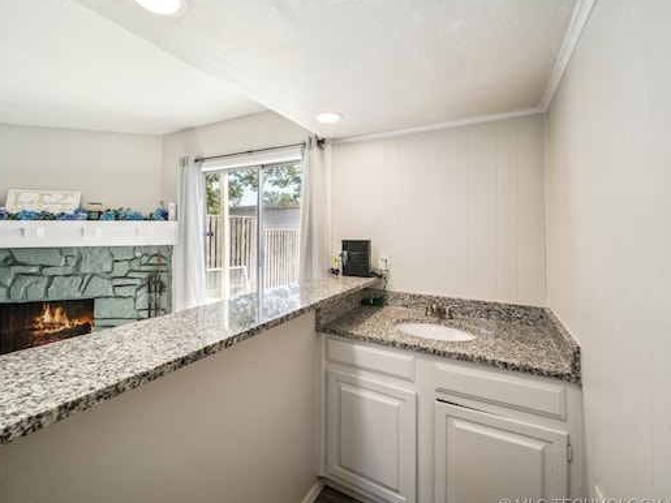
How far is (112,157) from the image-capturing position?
3.18 m

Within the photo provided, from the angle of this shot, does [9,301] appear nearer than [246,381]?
No

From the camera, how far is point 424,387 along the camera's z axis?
1456 mm

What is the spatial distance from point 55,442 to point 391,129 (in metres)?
2.19

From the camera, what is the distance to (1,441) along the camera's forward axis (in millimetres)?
466

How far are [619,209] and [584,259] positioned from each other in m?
0.36

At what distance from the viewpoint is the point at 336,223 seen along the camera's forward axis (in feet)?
7.87

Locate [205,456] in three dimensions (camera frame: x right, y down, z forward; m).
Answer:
(-0.44, 0.68, 1.01)

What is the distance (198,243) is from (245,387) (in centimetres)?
237

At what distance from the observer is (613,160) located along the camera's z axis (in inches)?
33.5

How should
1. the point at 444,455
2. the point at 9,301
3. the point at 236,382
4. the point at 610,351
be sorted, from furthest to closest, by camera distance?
the point at 9,301 > the point at 444,455 > the point at 236,382 > the point at 610,351

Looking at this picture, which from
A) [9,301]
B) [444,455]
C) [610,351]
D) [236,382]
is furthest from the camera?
[9,301]

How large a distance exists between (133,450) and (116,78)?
2375mm

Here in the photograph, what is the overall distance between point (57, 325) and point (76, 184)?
1.49 m

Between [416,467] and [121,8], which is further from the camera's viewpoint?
[416,467]

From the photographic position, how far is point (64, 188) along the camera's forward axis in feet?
9.87

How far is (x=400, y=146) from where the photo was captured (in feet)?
7.05

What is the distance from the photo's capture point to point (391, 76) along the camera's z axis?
55.5 inches

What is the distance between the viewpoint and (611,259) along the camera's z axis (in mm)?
883

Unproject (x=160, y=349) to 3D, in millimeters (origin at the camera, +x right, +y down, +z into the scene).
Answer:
(-469, 262, 794)

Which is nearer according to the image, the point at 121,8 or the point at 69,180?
the point at 121,8

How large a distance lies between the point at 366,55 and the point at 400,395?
153 centimetres

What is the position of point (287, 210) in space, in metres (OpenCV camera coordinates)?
(-0.46, -0.38, 2.78)
